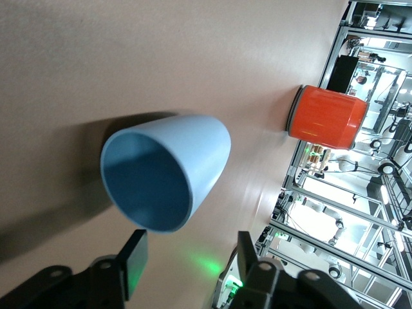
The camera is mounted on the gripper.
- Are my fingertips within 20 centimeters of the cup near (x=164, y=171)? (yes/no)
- yes
